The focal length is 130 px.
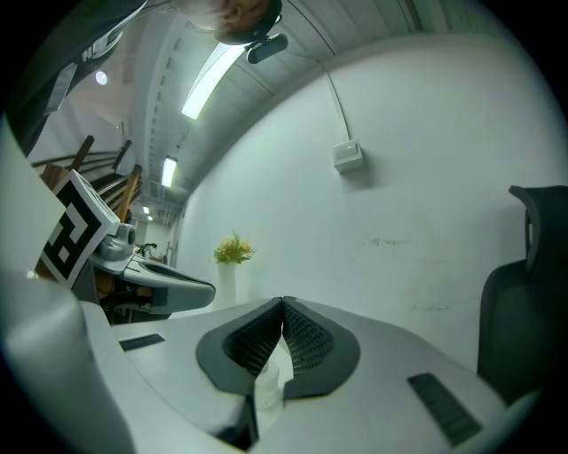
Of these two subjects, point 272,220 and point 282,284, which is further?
point 272,220

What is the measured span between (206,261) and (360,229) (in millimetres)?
1110

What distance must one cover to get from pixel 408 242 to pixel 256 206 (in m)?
0.628

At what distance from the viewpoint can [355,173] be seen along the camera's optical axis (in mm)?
364

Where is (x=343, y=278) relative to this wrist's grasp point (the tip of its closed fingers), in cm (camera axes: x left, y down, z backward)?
(-15.7, 8.5, -21.1)

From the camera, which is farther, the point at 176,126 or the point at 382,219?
the point at 176,126

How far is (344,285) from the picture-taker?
30.9 centimetres

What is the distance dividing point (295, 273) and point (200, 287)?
34.4 centimetres

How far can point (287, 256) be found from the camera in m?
0.456

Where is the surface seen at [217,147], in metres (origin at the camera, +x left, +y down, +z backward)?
(1.111, -1.292, -1.881)

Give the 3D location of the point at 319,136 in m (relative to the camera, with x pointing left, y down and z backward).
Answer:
(-0.145, -0.387, -0.502)

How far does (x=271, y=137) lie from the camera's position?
0.785 meters

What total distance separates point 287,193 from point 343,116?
40.8 cm

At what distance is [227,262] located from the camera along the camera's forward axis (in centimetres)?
43.7

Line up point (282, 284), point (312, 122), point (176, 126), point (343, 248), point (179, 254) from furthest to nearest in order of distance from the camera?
1. point (179, 254)
2. point (176, 126)
3. point (312, 122)
4. point (282, 284)
5. point (343, 248)

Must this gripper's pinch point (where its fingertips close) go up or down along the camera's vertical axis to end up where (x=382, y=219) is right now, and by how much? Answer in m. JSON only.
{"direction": "up", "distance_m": 0.069}

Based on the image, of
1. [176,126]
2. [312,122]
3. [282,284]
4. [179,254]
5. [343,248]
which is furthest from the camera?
[179,254]

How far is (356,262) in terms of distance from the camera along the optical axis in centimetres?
30.8

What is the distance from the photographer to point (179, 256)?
1.875m

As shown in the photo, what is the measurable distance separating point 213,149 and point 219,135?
0.351 m

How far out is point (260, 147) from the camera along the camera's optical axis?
84.9cm

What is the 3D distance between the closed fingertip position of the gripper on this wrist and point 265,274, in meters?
0.425

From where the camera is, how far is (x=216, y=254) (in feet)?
1.436

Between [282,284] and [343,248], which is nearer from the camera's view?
[343,248]

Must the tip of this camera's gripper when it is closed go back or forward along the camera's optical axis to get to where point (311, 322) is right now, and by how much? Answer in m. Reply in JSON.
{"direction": "back", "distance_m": 0.032}

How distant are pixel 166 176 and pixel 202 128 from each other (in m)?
1.259

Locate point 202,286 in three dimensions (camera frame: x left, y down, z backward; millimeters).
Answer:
(79, 59, -110)
